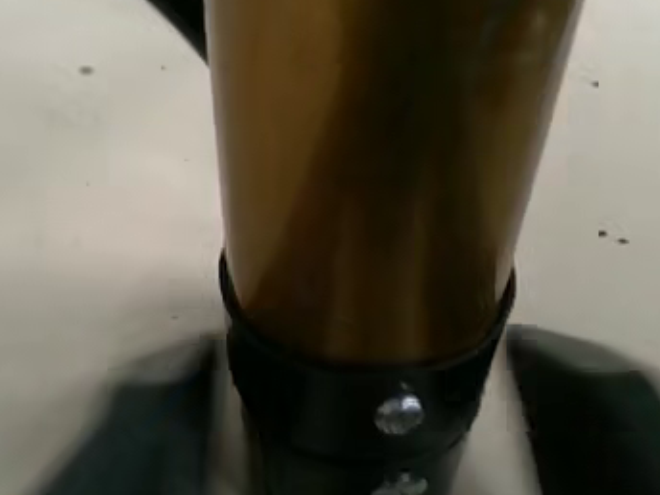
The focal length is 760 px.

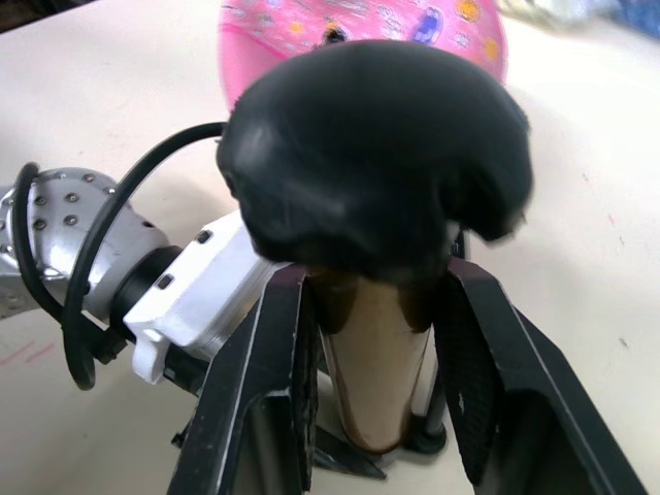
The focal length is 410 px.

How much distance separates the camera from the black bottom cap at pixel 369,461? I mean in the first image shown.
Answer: 79 mm
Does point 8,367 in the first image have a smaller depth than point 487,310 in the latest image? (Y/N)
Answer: N
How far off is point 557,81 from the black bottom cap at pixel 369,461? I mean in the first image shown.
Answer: 42 mm
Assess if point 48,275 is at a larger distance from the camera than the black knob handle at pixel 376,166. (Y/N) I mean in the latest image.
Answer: Y
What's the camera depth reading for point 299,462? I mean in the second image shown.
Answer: 65 mm
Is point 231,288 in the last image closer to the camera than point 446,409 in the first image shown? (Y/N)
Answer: N
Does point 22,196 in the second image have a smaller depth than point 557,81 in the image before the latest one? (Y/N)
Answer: N
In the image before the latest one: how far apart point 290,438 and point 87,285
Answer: 50 mm
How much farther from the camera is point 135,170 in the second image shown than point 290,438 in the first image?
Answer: 67 mm
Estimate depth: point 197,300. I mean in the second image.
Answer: 133 mm
